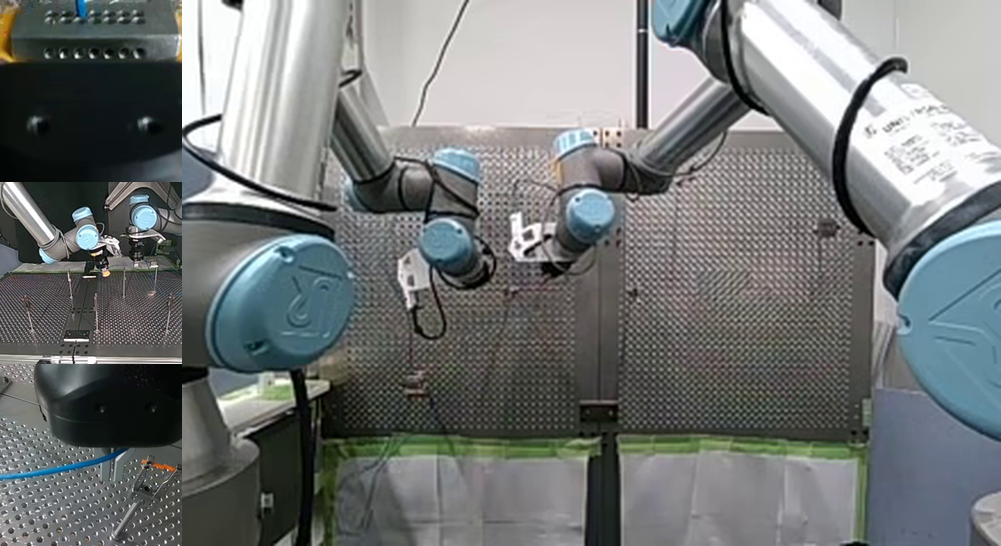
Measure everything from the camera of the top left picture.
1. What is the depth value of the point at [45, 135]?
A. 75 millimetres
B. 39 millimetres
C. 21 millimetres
A.
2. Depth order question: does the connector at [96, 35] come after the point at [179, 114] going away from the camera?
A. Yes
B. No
A.
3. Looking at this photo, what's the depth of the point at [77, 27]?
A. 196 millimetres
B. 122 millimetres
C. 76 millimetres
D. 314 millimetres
B.
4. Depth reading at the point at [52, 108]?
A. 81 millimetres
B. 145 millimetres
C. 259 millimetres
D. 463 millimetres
A.
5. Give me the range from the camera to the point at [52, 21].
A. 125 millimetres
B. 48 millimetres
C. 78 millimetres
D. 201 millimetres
A.
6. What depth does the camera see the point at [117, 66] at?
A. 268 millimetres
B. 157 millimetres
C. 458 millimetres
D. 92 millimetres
D.
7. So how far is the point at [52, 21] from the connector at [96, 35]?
15 millimetres
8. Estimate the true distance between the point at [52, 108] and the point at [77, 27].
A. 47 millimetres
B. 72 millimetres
A.
